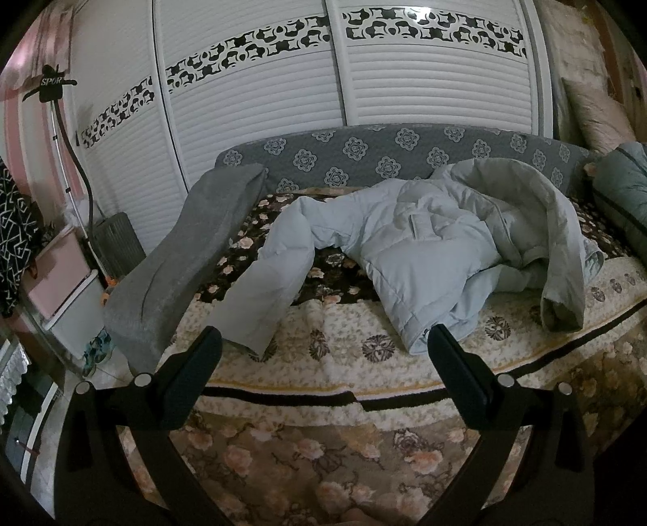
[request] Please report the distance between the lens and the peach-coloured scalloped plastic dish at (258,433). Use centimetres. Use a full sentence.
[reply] I can't see the peach-coloured scalloped plastic dish here.
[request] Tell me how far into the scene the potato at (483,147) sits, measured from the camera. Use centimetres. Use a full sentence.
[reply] I don't see any potato in this image.
